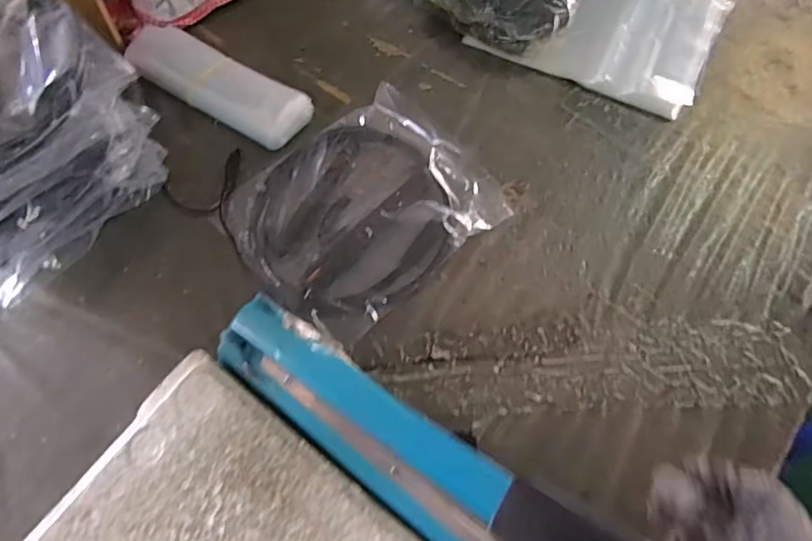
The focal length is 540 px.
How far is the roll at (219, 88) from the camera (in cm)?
74.5
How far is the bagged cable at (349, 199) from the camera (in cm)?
64.0
